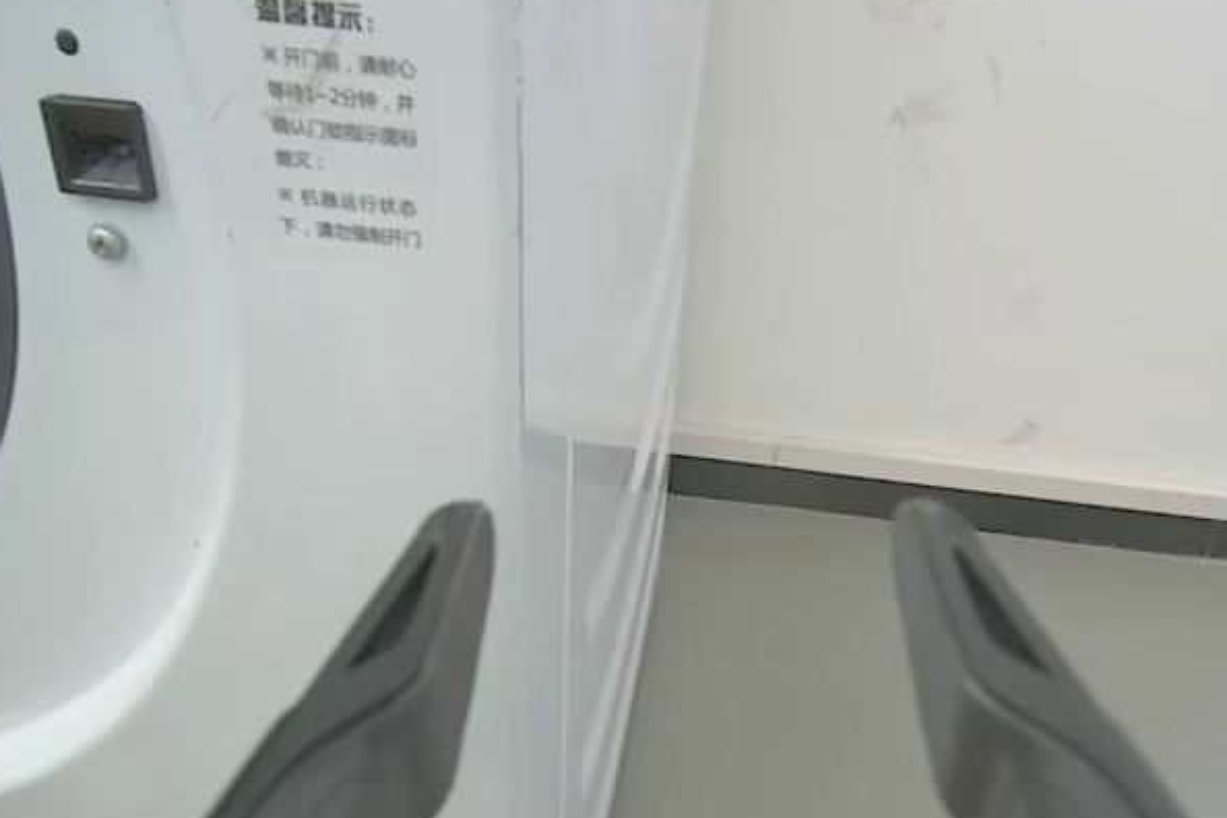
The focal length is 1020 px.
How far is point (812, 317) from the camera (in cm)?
87.7
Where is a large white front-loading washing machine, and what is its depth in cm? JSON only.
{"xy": [25, 120], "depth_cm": 22.8}
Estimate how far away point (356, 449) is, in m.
0.242
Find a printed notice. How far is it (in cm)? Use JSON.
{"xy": [337, 79], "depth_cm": 19.4}
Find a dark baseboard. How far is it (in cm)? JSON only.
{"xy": [705, 478], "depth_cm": 97.8}
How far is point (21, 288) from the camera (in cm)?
25.3
